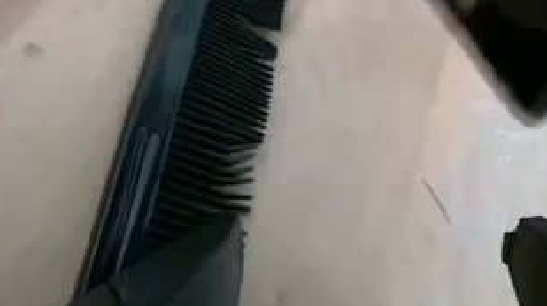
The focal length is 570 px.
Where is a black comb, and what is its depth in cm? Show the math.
Position in the image: (179, 179)
Endpoints: (135, 93), (263, 129)
Size in the image = √((263 − 135)² + (129 − 93)²) = 133 px
Real size ≈ 2.6 cm
Depth = focal length × real size / size in the image = 570 × 2.6 / 133 = 11.1 cm
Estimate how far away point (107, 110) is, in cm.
10.4
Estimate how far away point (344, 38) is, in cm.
14.3
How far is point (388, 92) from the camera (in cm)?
14.5
